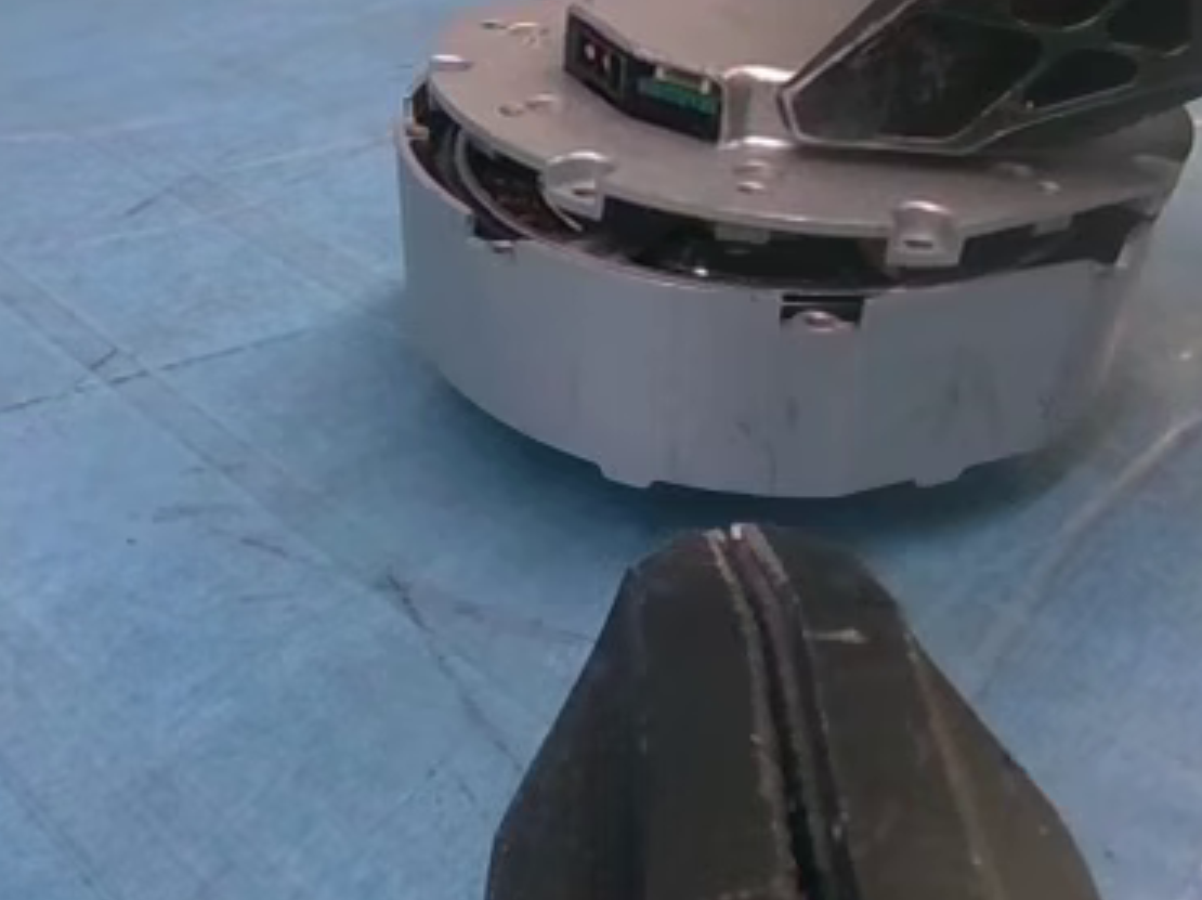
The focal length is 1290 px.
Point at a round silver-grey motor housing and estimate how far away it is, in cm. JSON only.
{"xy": [706, 303], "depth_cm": 12.7}
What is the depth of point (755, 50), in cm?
14.2
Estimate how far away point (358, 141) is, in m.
0.237
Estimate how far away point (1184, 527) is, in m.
0.150
